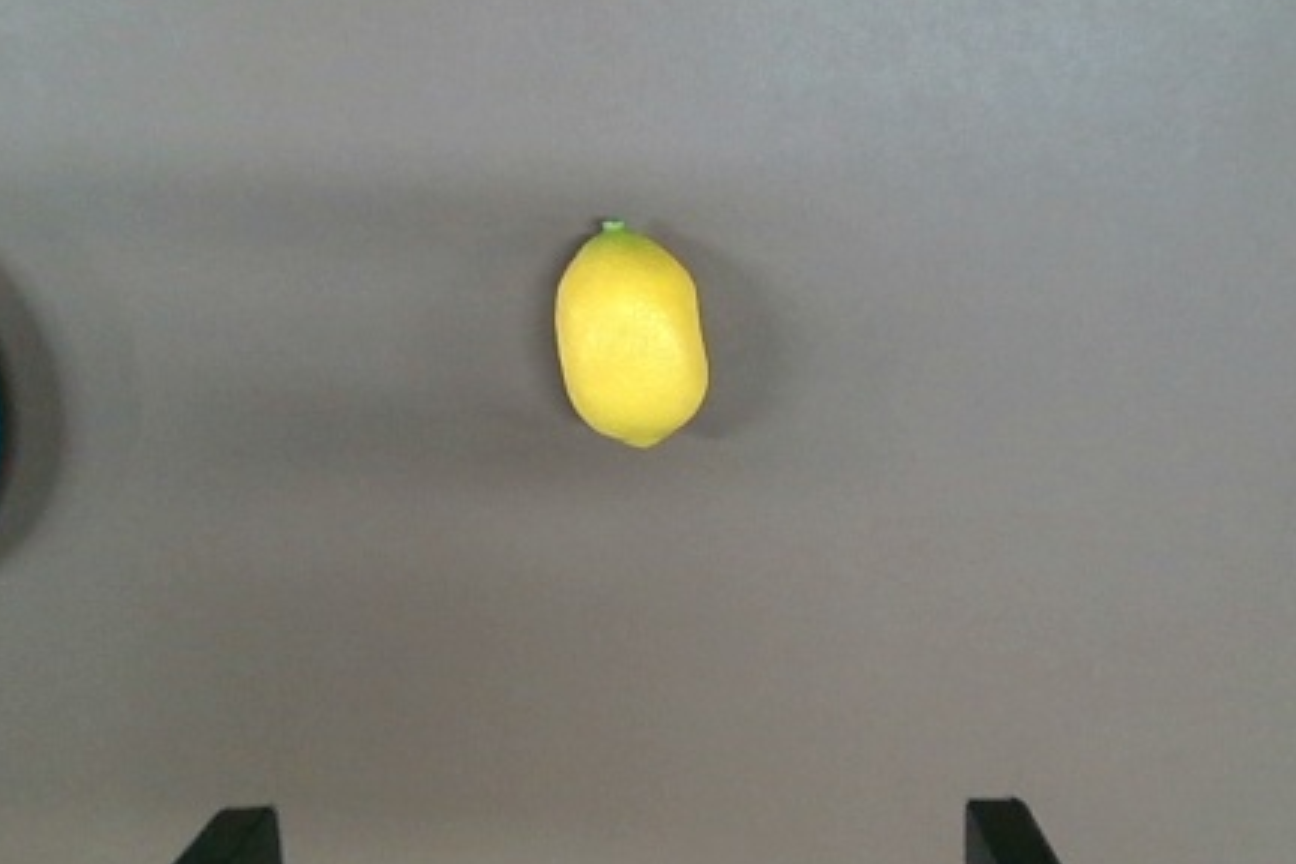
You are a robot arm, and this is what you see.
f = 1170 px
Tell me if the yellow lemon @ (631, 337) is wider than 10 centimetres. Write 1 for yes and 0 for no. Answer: 0
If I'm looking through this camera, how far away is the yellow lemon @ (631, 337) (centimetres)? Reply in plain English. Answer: The yellow lemon @ (631, 337) lies at roughly 45.6 centimetres from the camera.
